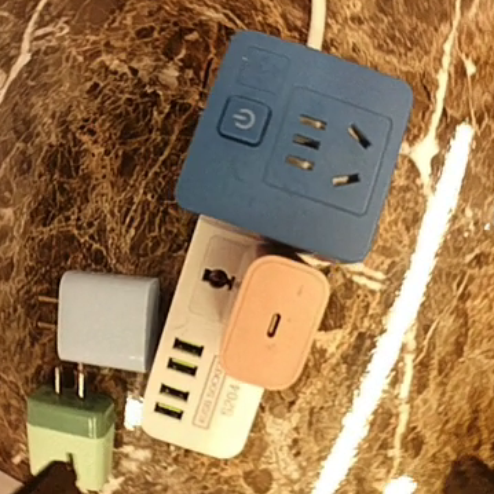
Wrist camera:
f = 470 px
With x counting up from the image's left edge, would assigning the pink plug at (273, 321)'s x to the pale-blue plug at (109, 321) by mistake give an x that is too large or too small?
Too large
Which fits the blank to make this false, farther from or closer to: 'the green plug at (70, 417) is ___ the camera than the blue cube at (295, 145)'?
Closer to
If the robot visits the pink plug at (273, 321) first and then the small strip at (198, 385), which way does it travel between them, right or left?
Left
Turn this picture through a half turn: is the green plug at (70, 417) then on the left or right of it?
Right
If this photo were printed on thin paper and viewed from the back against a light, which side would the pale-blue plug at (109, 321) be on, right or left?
Right
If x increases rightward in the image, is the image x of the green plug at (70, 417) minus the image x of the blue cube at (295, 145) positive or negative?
Negative
